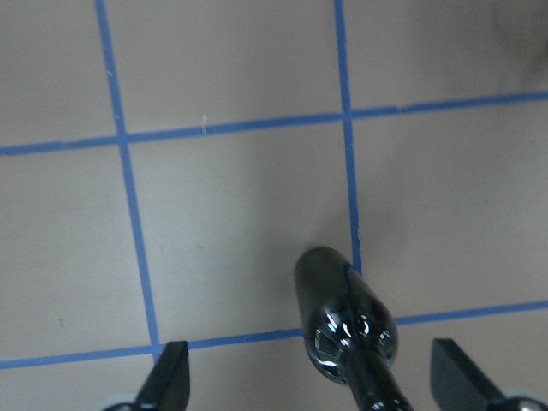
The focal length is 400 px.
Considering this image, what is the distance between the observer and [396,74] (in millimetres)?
421

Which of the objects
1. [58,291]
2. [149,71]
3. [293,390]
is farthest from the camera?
[293,390]

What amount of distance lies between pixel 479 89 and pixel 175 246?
1.223ft

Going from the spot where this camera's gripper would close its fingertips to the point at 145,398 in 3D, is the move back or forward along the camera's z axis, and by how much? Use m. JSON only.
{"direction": "back", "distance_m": 0.050}

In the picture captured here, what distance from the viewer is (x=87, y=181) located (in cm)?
42.5

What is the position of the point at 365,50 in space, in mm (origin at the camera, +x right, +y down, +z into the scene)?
(92, -161, 415)

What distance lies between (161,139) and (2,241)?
0.209 meters

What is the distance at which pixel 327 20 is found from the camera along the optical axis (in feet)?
1.341

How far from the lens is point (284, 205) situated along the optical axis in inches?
17.26

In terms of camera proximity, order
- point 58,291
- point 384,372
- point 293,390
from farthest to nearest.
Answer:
point 293,390 > point 58,291 > point 384,372

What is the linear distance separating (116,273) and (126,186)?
9.9 centimetres

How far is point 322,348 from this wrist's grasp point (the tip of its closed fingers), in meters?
0.136

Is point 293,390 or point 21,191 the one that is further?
point 293,390

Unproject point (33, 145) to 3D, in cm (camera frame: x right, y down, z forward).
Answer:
(-25.7, -6.3, 41.6)

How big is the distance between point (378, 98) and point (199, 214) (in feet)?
0.753

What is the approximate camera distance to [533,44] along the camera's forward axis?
422 millimetres

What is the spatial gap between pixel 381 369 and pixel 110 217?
32.2 centimetres

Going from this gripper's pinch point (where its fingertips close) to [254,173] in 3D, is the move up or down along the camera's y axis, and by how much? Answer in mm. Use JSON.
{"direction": "up", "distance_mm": 93}

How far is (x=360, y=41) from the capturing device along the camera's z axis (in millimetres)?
414

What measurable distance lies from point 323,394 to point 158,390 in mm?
414

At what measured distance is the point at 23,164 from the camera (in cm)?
41.9

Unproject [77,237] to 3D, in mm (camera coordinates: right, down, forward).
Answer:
(-220, 36, 434)

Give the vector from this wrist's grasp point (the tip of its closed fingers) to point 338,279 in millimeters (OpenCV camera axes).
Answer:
(41, 6, 181)

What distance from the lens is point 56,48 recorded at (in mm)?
402

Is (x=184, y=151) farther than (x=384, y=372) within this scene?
Yes

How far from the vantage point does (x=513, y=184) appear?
1.461 feet
